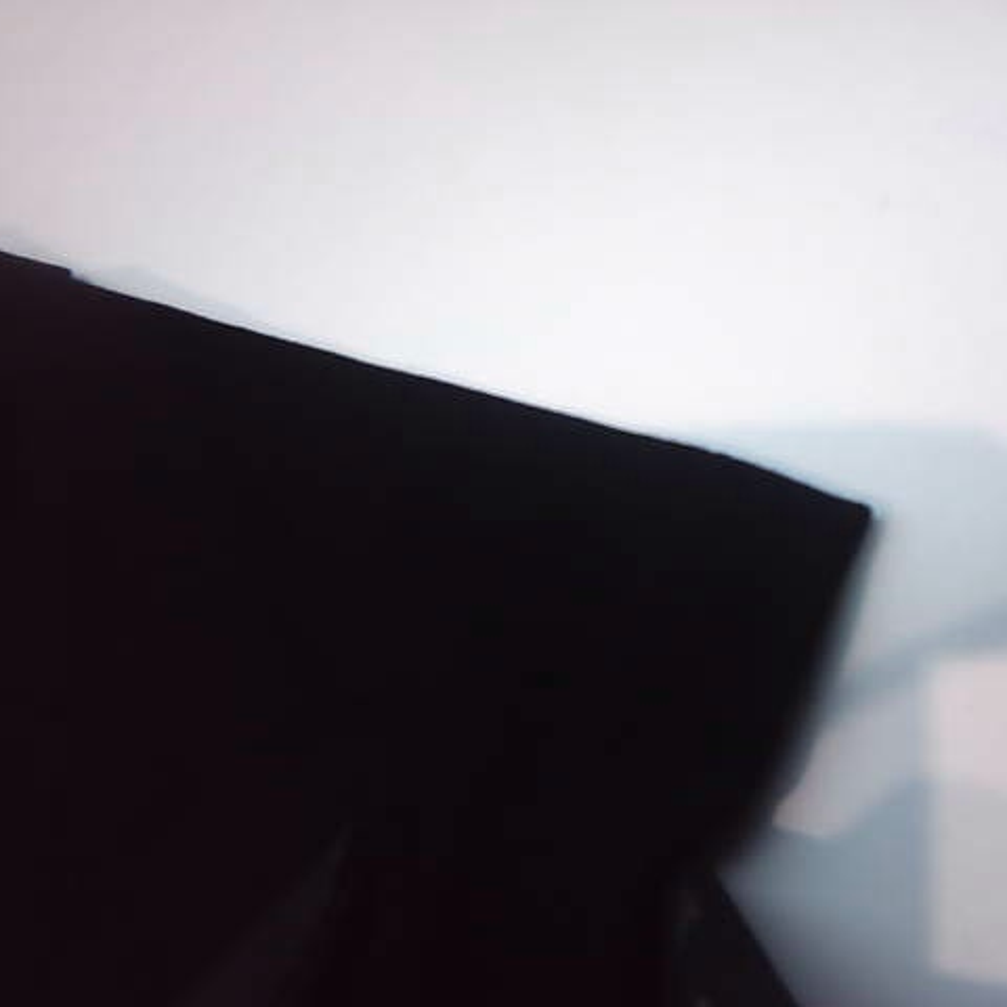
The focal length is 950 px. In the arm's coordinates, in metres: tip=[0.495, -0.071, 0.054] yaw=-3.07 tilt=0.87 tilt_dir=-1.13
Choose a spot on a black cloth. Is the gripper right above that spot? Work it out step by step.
Black cloth: pixel (275, 596)
Where the gripper would land: (600, 854)
Error right in the picture: about -0.051 m
Error up in the picture: about 0.032 m
Picture right, in the arm's axes = (cos(yaw), sin(yaw)) = (cos(-3.07), sin(-3.07)) = (-0.997, -0.072)
Picture up, in the arm's axes = (-sin(yaw), cos(yaw)) = (0.072, -0.997)
Move = error right * picture right + error up * picture up = -0.051 * (-0.997, -0.072) + 0.032 * (0.072, -0.997) = (0.053, -0.028) m
New position = tip + move = (0.495, -0.071) + (0.053, -0.028) = (0.548, -0.099) m
Distance to move = sqrt(0.053^2 + (-0.028)^2) = 0.060 m
Lined up (within 0.02 m)? 0.060 >= 0.02, so no
